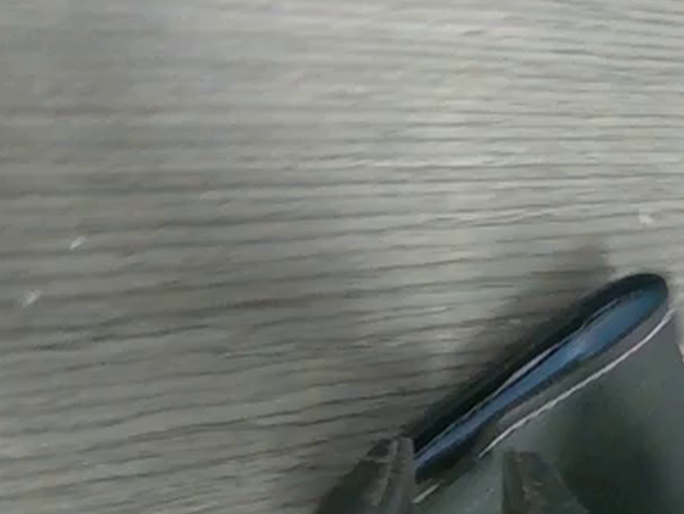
If I'm looking through this camera, how far away is the spot at pixel (153, 66), in mm?
=> 131
If I'm looking through this camera, how far away is the spot at pixel (126, 310), in mm?
=> 139
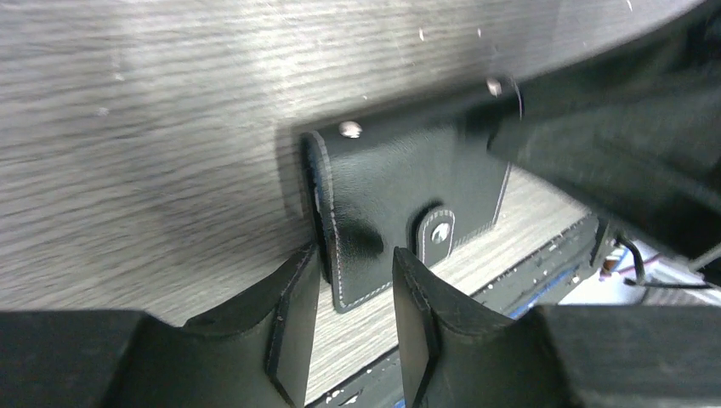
If I'm looking through this camera, how far away is the spot at pixel (553, 138), in mm?
=> 130
If I'm looking through this camera, how far away is the spot at pixel (268, 326), in mm?
=> 69
